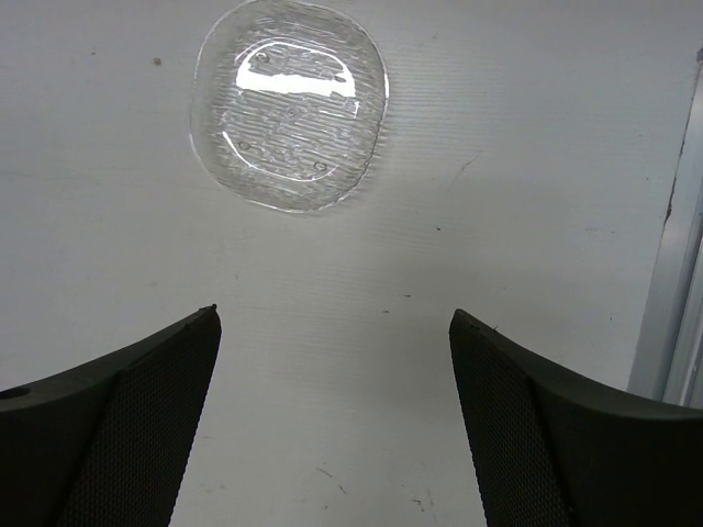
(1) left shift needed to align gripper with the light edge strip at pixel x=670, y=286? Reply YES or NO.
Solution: NO
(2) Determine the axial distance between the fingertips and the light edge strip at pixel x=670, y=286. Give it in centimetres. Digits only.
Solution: 10.8
